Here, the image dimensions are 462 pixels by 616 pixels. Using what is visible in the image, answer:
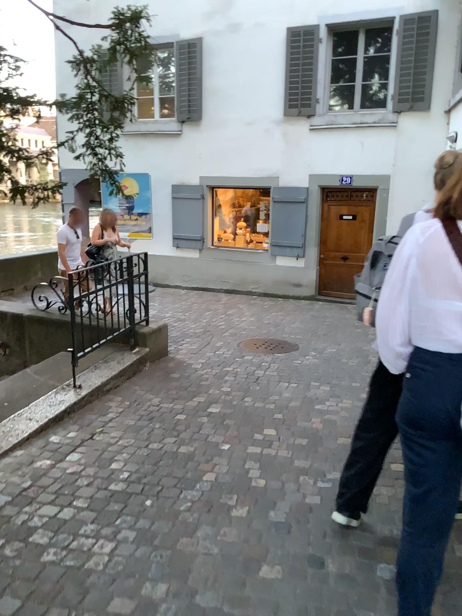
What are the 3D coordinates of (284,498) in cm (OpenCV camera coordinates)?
(28, 103, 269)

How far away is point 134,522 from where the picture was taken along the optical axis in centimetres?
249

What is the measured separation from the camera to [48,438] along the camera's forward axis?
3.42 meters

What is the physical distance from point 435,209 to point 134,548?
6.17 feet

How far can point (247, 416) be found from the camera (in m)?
3.82

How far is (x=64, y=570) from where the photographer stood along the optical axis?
213 centimetres

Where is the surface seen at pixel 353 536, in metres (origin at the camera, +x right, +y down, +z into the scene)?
(0.57, 1.09, 2.37)

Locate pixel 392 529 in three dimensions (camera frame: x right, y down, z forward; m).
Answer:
(0.77, 1.09, 2.44)

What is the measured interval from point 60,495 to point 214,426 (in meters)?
1.22

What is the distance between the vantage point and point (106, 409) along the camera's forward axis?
3.96 meters

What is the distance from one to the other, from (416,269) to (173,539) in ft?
5.49

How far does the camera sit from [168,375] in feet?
15.9

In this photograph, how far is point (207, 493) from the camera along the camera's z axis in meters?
2.74

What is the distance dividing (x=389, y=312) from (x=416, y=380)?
0.21m

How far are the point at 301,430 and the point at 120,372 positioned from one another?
1888mm

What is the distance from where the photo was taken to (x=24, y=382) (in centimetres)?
428

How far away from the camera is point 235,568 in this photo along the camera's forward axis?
2.14m
